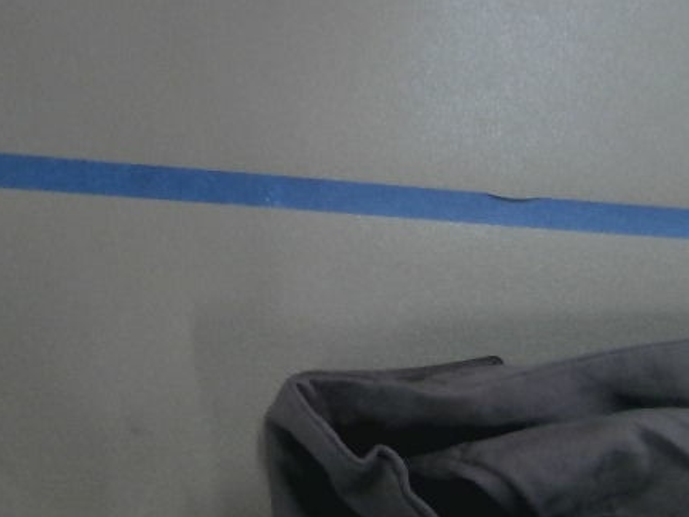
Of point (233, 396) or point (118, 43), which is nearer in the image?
point (233, 396)

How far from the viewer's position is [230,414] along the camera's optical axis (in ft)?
0.63

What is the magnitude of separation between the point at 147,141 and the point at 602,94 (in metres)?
0.14

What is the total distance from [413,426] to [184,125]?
0.349ft

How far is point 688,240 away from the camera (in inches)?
9.02

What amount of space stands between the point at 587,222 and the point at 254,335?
0.11 m

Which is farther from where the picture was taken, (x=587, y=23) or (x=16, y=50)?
(x=587, y=23)

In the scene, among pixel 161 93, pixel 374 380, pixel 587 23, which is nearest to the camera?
pixel 374 380

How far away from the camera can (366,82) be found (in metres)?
0.23

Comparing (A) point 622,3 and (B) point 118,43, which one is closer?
(B) point 118,43

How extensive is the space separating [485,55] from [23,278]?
152 mm

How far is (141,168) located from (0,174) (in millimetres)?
37

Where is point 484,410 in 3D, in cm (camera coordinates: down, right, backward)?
(3.9, 3.6, -19.2)

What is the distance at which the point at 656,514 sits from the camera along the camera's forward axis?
19.2cm

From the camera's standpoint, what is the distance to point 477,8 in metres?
0.24

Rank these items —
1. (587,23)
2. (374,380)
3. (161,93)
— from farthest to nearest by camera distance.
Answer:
1. (587,23)
2. (161,93)
3. (374,380)

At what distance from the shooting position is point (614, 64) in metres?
0.24

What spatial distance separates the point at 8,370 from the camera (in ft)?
0.62

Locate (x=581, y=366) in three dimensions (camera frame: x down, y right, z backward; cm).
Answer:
(2.9, 6.5, -20.4)

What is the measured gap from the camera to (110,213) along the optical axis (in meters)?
0.20

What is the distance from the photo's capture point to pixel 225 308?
201mm

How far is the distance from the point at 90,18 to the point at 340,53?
0.246ft

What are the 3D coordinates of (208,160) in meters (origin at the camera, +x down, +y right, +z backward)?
(-0.028, -0.039, -0.212)
